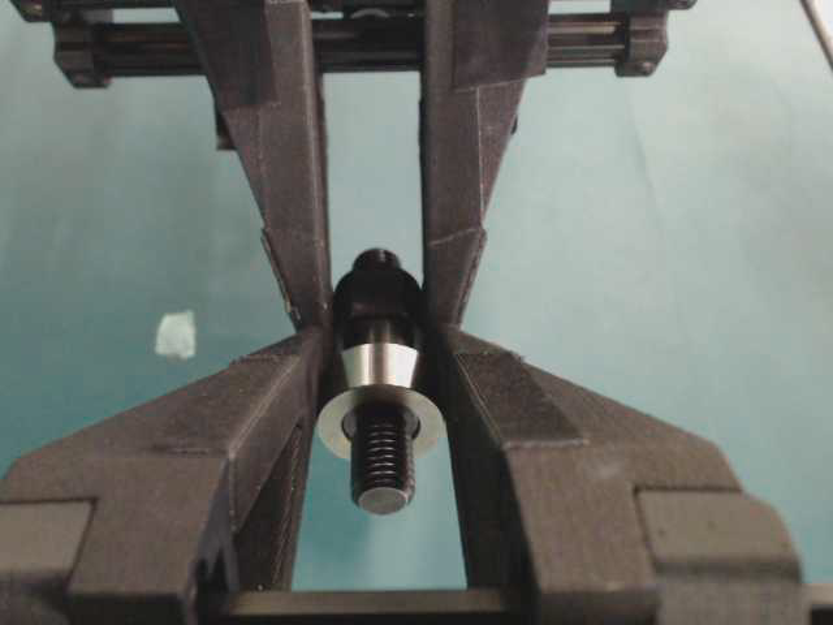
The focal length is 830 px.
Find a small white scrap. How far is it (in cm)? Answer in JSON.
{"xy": [177, 328], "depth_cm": 26.3}
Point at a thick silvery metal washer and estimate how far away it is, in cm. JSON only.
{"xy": [380, 371], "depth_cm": 15.5}
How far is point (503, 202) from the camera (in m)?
0.322
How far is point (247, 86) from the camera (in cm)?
14.3
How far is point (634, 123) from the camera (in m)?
0.364
